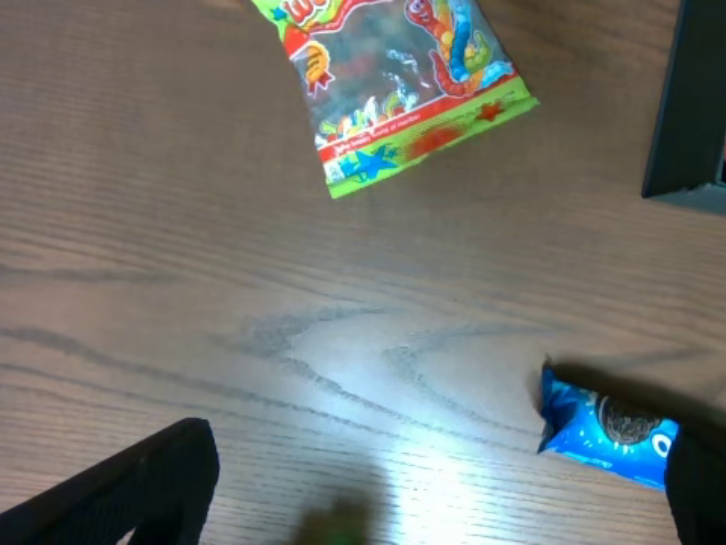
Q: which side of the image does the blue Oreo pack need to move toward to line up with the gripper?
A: Left.
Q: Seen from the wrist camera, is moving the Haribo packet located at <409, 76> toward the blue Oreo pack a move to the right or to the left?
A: Right.
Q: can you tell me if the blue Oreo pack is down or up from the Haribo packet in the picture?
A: Down.
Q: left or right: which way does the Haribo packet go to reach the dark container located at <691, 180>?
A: Right.
